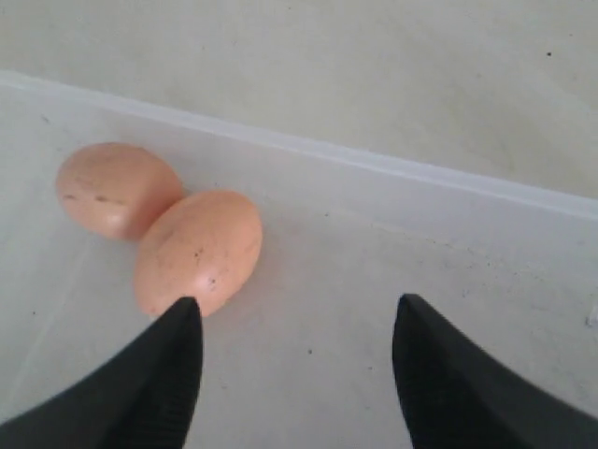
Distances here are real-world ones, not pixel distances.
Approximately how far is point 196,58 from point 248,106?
0.049m

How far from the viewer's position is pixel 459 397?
0.080m

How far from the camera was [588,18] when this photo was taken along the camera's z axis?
224mm

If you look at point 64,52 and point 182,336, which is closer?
point 182,336

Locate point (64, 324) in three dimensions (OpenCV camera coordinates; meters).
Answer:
(-0.114, 0.051, 0.224)

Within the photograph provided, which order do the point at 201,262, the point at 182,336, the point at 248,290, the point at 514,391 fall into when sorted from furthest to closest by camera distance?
the point at 248,290
the point at 201,262
the point at 182,336
the point at 514,391

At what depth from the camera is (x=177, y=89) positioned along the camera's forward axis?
25.9 cm

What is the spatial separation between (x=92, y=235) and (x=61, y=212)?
0.082 feet

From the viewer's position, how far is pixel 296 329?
20.1 centimetres

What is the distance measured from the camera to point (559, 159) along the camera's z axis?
0.202 metres

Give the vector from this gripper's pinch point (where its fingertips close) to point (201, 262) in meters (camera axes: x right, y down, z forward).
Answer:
(-0.036, -0.015, 0.051)

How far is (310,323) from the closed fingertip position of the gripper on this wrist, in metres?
0.082

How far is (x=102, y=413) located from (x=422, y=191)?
0.560 feet

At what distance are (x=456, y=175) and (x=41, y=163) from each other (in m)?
0.224

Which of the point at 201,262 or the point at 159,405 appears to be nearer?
the point at 159,405

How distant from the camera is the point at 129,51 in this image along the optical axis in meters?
0.277

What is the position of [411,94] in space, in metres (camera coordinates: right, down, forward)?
(0.056, -0.062, 0.227)

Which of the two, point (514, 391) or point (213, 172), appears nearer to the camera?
point (514, 391)

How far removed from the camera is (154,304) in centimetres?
17.1

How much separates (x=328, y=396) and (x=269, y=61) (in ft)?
0.572

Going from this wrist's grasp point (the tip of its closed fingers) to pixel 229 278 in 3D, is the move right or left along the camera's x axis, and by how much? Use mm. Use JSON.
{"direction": "left", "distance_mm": 26}

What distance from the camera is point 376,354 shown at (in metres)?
0.191

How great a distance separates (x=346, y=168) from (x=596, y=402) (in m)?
0.136

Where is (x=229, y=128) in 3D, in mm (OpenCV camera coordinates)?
(-37, -47, 239)

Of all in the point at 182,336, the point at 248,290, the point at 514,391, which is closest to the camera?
the point at 514,391

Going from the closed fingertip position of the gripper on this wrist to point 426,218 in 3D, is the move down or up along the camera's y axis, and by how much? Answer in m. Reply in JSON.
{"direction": "up", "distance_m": 0.032}

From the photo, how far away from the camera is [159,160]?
20.2 centimetres
